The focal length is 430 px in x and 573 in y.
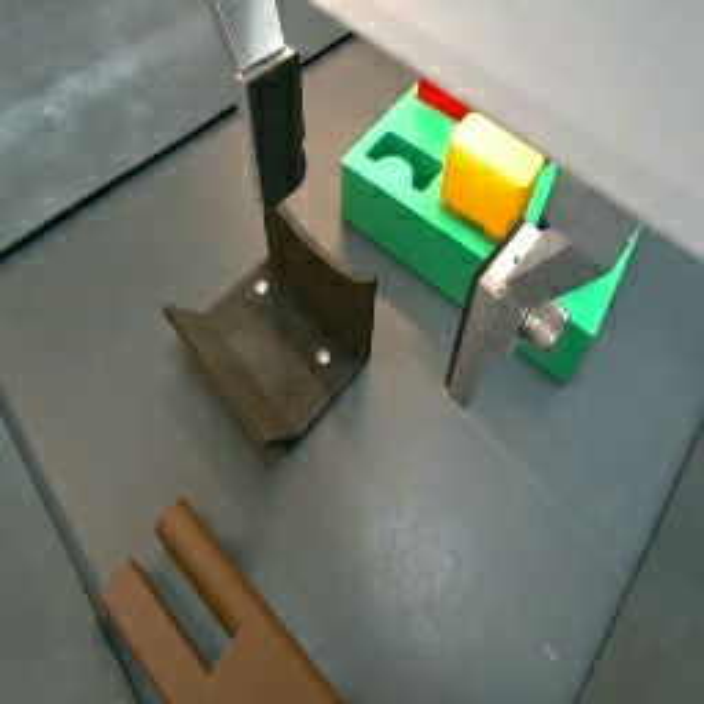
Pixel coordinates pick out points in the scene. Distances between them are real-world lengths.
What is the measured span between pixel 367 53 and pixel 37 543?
0.525 m

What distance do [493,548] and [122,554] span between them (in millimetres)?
247

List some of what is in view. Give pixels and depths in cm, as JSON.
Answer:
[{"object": "green board", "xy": [416, 226], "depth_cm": 36.0}, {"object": "black fixture", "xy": [276, 347], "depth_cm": 34.5}]

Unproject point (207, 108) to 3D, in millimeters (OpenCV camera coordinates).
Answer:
(-151, -202, 471)

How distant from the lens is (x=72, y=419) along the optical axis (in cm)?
32.3

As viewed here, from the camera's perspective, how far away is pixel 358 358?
341 millimetres

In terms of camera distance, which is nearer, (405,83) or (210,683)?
(210,683)

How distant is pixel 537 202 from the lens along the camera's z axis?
1.178ft

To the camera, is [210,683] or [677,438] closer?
[210,683]

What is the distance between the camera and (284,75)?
0.151m

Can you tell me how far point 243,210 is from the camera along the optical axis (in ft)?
1.390

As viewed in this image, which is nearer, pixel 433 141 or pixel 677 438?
pixel 677 438

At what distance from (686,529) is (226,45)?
1.089 feet

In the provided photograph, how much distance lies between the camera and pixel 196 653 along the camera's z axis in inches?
9.41

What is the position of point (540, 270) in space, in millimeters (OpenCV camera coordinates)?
(46, -14, 100)

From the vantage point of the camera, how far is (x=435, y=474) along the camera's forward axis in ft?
1.009

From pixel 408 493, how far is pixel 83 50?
43.7 centimetres

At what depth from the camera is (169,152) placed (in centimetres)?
46.1
